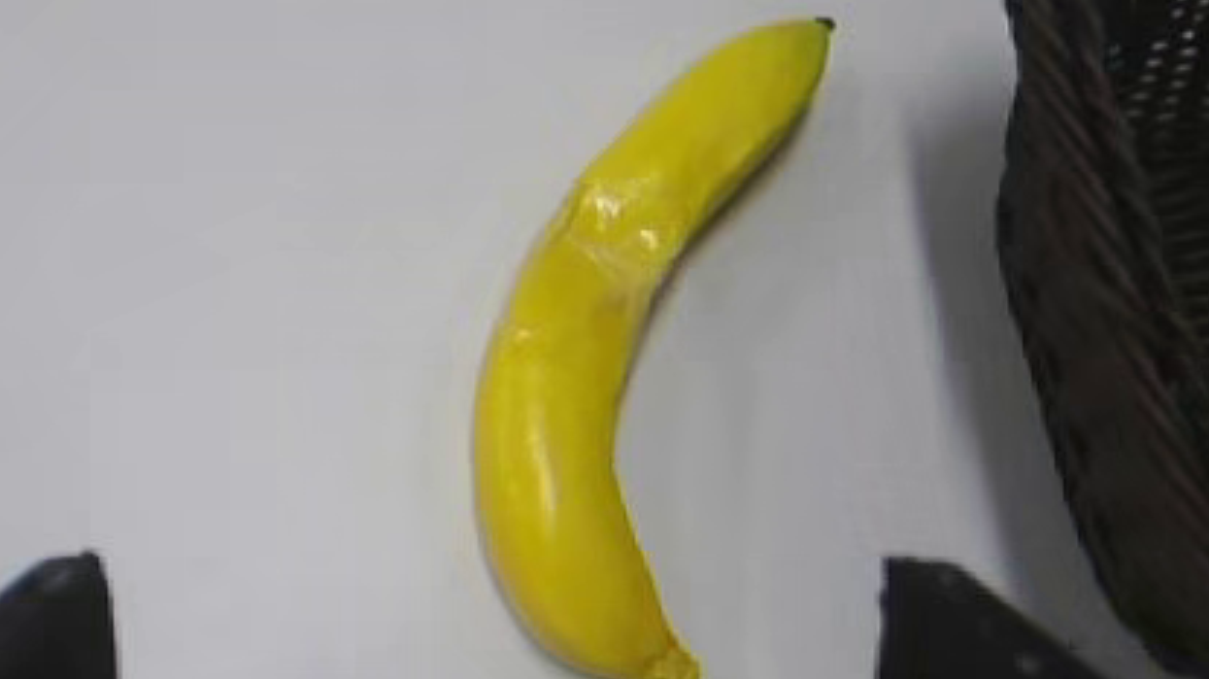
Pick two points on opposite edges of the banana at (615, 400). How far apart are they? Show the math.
True span ~ 15.5 cm
Edge pixels: (562, 661), (683, 73)
Apparent span = sqrt((683 - 562)**2 + (661 - 73)**2) = 600 px
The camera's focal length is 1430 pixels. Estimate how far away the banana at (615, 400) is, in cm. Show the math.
Depth = focal length * true span / apparent span = 1430 * 15.5 / 600 = 36.9 cm
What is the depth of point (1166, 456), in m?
0.267
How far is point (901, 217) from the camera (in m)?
0.385
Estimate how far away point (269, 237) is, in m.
0.378
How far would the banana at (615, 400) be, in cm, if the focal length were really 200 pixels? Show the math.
Depth = focal length * true span / apparent span = 200 * 15.5 / 600 = 5.2 cm
